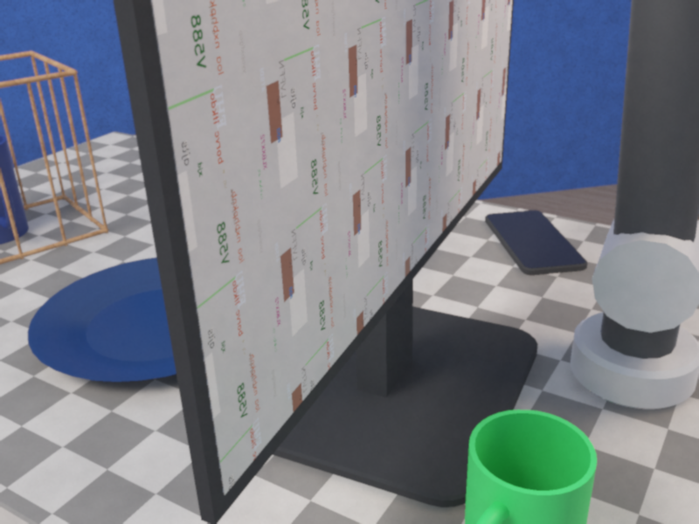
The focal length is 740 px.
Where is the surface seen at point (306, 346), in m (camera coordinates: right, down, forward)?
(-0.023, 0.045, 0.394)

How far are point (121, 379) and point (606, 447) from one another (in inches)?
14.58

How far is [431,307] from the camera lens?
70.0cm

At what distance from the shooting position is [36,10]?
258.1 cm

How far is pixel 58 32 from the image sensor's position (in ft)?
8.626

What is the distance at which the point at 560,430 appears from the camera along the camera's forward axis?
1.375 feet

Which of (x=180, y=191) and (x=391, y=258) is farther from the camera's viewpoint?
(x=391, y=258)

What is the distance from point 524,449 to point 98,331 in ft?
1.352

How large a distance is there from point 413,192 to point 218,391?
0.238 meters

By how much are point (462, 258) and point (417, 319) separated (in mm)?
148

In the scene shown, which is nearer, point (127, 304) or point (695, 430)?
point (695, 430)

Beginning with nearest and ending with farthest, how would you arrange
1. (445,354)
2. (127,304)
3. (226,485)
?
(226,485), (445,354), (127,304)

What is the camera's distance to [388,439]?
52.2 centimetres

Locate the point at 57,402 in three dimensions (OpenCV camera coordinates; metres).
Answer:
(-0.234, 0.112, 0.589)

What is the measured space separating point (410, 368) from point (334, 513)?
154 millimetres

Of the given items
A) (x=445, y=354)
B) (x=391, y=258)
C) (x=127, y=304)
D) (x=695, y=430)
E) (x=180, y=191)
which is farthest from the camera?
(x=127, y=304)

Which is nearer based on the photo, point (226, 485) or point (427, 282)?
point (226, 485)

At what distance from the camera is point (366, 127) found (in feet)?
1.366

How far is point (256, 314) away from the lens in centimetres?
33.9

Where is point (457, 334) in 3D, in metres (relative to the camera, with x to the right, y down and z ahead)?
(0.094, 0.063, 0.639)

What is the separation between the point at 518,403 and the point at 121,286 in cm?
40.5

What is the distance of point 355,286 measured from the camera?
442 millimetres

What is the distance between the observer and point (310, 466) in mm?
512
